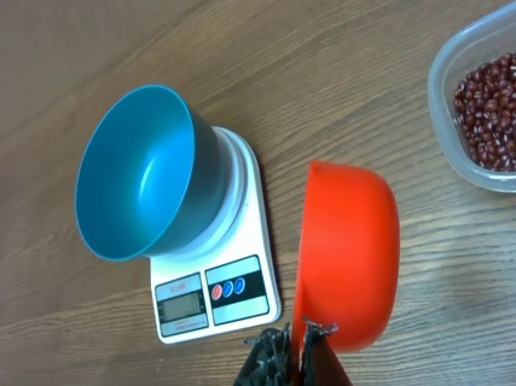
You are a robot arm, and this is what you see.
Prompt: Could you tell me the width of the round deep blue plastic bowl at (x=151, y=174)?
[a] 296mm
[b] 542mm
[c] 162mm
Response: c

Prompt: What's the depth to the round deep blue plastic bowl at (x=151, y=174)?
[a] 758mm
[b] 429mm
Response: b

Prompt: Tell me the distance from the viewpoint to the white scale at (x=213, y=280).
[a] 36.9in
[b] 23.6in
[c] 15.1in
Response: c

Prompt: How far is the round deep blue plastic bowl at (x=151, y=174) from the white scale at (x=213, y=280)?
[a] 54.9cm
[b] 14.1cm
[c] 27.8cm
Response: b

